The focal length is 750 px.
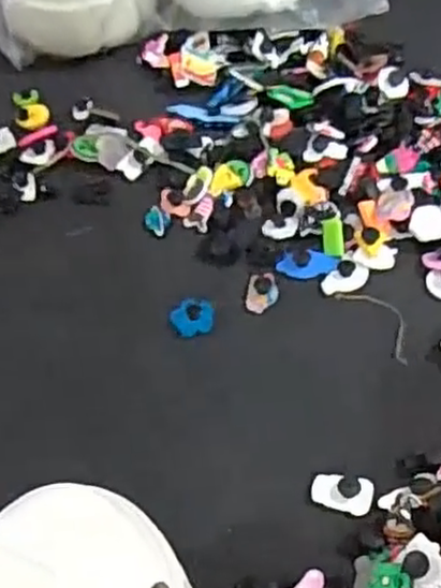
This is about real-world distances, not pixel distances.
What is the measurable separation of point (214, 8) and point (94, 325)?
0.965ft

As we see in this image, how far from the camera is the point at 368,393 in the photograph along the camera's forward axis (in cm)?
41.1

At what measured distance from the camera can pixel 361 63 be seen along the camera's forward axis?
1.989 ft

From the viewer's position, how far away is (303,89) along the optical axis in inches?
22.34

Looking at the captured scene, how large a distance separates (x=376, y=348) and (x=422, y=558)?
146 millimetres

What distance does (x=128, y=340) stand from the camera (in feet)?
1.503

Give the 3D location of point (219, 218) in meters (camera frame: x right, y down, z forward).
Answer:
(0.000, -0.048, 0.516)

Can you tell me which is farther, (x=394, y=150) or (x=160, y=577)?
(x=394, y=150)

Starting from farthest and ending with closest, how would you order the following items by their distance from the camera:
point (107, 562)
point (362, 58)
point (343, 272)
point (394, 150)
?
point (362, 58) > point (394, 150) > point (343, 272) > point (107, 562)

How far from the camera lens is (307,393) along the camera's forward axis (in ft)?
1.371

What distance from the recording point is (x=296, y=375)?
16.82 inches

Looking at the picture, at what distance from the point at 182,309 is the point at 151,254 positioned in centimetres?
6.1

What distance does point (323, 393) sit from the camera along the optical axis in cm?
41.6

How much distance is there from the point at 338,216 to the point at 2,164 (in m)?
0.246

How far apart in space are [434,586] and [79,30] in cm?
50.2

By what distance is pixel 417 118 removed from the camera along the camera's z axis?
21.65 inches

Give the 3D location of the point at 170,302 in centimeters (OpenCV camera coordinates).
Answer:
(-3.0, 0.7, 47.6)

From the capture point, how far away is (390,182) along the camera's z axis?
1.637ft

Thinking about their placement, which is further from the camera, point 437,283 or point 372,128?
point 372,128

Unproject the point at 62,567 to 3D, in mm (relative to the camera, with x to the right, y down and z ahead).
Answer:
(-61, 106, 283)

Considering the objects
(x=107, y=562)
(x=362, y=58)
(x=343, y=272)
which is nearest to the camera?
(x=107, y=562)

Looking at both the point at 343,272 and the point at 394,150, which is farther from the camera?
the point at 394,150

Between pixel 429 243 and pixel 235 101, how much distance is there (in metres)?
0.201
